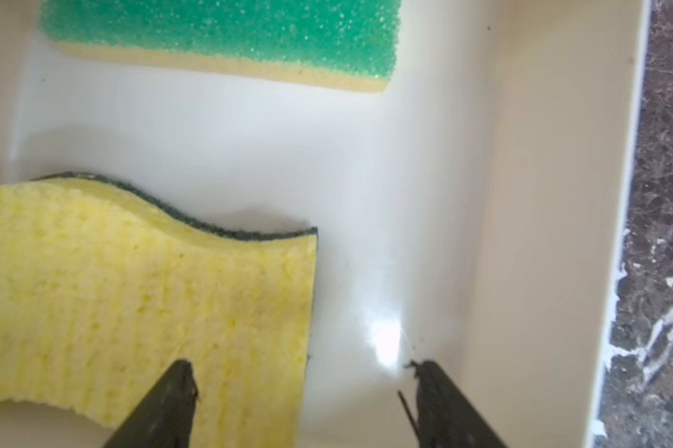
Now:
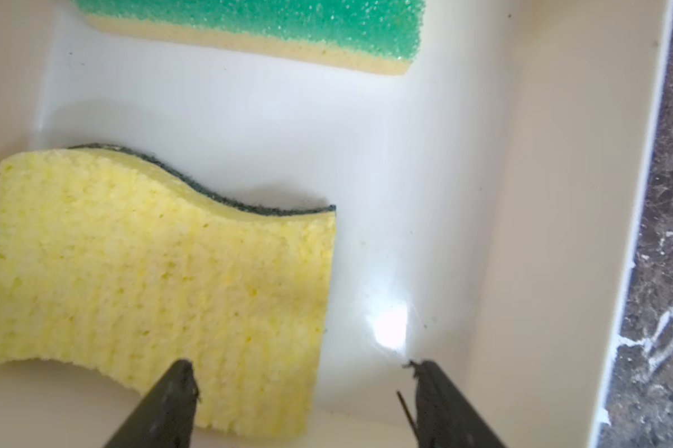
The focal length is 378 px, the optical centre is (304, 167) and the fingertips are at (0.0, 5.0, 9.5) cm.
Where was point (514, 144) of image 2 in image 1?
[497, 161]
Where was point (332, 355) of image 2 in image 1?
[317, 382]
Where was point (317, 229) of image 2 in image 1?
[296, 256]
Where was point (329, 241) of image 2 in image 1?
[309, 267]
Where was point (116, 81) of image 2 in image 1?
[90, 106]
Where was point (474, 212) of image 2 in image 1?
[459, 230]
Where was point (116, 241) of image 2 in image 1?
[90, 275]
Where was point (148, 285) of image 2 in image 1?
[124, 320]
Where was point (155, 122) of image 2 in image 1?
[130, 147]
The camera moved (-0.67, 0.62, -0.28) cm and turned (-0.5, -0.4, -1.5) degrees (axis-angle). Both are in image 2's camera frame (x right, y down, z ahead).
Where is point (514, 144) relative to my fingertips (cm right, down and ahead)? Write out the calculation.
In image 1: (497, 161)
Lens distortion: small, but non-square pixels can throw off triangulation
Depth by eye ≈ 14.4 cm
Right of the camera = (x − centre x) × depth ÷ focal length = (514 − 304) × 14.4 ÷ 378 = 8.0 cm
Down from the camera = (y − centre y) × depth ÷ focal length = (144 − 167) × 14.4 ÷ 378 = -0.9 cm
Offset = (right, down, depth) − fingertips = (8.0, -0.9, 14.4) − (0.0, 5.0, 9.5) = (8.0, -5.9, 4.9) cm
Is that point where the fingertips would close? no
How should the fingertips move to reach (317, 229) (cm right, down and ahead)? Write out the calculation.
In image 1: (296, 256)
Lens distortion: small
With the camera's turn undone = (296, 256) rotated by (0.5, 0.4, 1.5) degrees = (296, 252)
Disparity in y = 252 − 229 = 23 px
Pixels from centre = 252 − 167 = 85 px
Depth = (focal length × move down − pixels from centre × move ahead) ÷ disparity = (378 × 0.62 − 85 × (-0.28)) ÷ 23 = (234.36 − (-23.8)) ÷ 23 = 258.16 ÷ 23 = 11.2 cm
Right of the camera = (x − centre x) × depth ÷ focal length = (317 − 304) × 11.2 ÷ 378 = 0.4 cm
Down from the camera = (y − centre y) × depth ÷ focal length = (229 − 167) × 11.2 ÷ 378 = 1.8 cm
Offset = (right, down, depth) − fingertips = (0.4, 1.8, 11.2) − (0.0, 5.0, 9.5) = (0.4, -3.2, 1.7) cm
Is that point where the fingertips would close? no
